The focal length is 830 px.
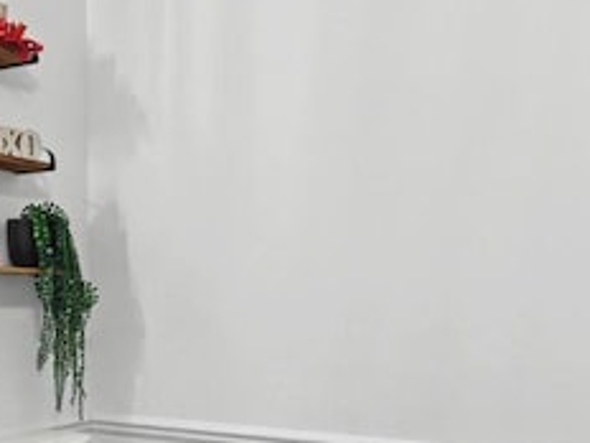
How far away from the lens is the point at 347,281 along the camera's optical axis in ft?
6.88

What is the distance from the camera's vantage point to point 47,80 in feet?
7.63

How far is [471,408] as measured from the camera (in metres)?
1.95

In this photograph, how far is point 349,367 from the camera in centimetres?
208

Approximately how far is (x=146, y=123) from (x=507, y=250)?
106 cm

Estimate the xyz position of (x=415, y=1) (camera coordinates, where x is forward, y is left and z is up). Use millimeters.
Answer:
(2083, -277, 519)

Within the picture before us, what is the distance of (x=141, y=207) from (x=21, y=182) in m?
0.35

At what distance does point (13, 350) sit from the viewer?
2138 millimetres

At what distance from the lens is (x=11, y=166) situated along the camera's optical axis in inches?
82.0

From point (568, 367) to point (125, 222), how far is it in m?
1.24

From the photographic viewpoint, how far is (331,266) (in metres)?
2.12

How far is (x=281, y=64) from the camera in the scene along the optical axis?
222 centimetres

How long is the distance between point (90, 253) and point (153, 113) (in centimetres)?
46

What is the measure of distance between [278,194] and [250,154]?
0.14m

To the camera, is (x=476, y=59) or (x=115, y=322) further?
(x=115, y=322)

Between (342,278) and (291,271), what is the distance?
0.14 m

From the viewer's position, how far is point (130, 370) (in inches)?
92.2

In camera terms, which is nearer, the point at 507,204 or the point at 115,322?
the point at 507,204

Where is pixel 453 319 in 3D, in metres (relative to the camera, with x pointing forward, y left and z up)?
(1.99, -0.36, -0.23)

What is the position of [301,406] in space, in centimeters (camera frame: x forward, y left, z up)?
(212, -1, -48)
